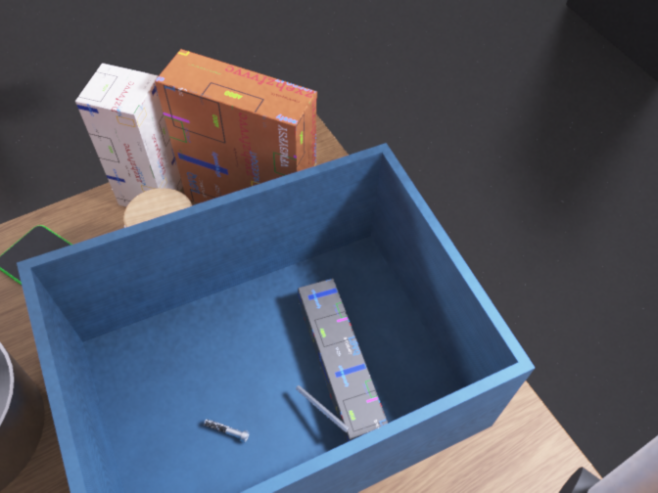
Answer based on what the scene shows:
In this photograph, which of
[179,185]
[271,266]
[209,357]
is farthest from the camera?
[179,185]

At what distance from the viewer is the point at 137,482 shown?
68.1cm

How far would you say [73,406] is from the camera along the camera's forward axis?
58.9cm

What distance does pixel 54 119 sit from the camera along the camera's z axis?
85.37 inches

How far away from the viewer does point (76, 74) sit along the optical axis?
2289mm

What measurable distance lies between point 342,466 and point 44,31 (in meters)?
2.349

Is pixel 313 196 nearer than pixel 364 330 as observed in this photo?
Yes

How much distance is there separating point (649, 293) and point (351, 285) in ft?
4.530

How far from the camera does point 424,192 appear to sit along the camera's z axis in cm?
203.6

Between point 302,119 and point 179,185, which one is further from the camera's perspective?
point 179,185

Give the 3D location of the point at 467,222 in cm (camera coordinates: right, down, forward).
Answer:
(43.1, -7.5, 197.3)

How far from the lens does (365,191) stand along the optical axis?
76.8 cm

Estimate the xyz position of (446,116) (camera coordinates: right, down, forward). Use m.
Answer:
(0.413, -0.454, 2.223)

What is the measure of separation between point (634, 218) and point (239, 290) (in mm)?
1614

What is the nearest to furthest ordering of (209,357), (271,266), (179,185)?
(209,357), (271,266), (179,185)

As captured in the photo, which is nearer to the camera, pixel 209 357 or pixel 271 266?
pixel 209 357

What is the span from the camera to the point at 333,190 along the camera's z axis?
2.422 feet

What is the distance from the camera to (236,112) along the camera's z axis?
702 mm

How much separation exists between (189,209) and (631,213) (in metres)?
1.740

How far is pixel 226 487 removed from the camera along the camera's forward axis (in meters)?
0.679

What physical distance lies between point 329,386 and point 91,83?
1.427 feet

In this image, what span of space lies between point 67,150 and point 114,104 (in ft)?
4.951

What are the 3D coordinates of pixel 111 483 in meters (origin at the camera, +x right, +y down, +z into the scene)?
(-0.208, 0.227, 0.624)
